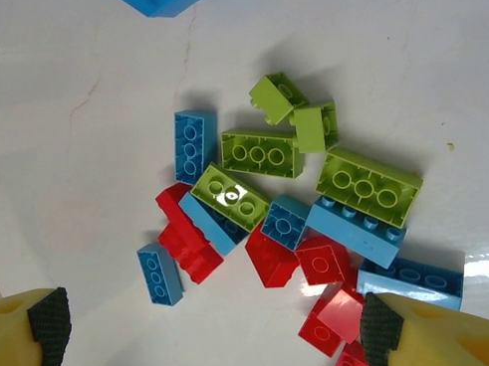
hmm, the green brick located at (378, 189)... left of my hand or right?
right
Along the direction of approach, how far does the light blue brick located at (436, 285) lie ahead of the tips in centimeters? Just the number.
12.8
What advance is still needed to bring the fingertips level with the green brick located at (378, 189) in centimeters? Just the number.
16.3
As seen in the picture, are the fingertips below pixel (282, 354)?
no
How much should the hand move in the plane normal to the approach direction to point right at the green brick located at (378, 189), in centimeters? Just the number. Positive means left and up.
[-11.2, -5.9]
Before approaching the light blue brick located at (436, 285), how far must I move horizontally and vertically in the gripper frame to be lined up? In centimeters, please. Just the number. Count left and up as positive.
[-14.8, -11.3]
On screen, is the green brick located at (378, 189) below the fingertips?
no
